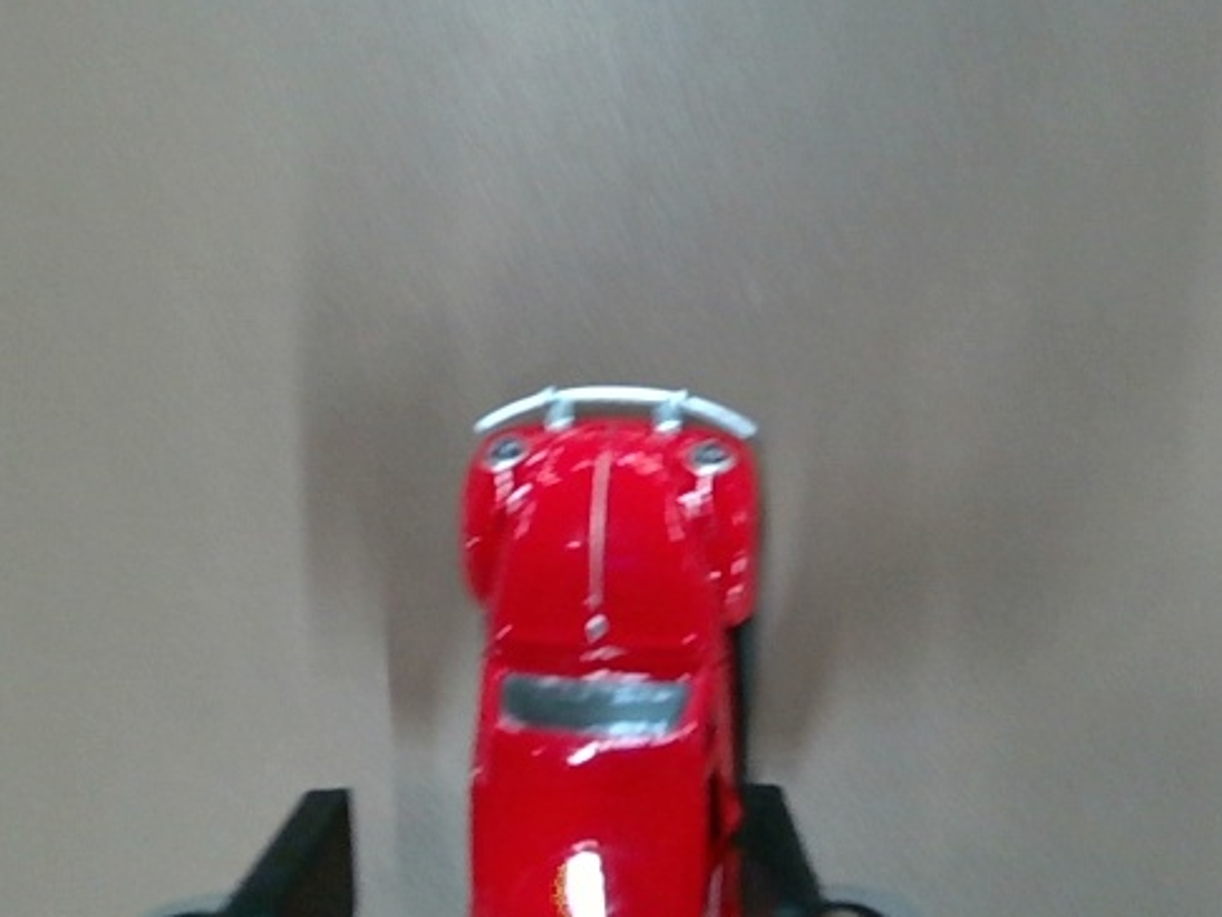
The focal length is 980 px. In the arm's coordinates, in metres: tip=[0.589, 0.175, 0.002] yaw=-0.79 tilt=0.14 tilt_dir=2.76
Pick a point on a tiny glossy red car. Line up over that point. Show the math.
Tiny glossy red car: at (600, 729)
Spot straight below the gripper: (546, 831)
Offset right in the picture ≈ 0.014 m
Offset up in the picture ≈ 0.031 m
Picture right, in the arm's axes = (cos(yaw), sin(yaw)) = (cos(-0.79), sin(-0.79)) = (0.704, -0.710)
Picture up, in the arm's axes = (-sin(yaw), cos(yaw)) = (0.710, 0.704)
Move = offset right × picture right + offset up × picture up = 0.014 × (0.704, -0.710) + 0.031 × (0.710, 0.704) = (0.032, 0.012) m
New position = tip + move = (0.589, 0.175) + (0.032, 0.012) = (0.621, 0.187) m
Length of the move = √(0.032² + 0.012²) = 0.034 m
Already lined up (within 0.02 m)? 0.034 ≥ 0.02, so no
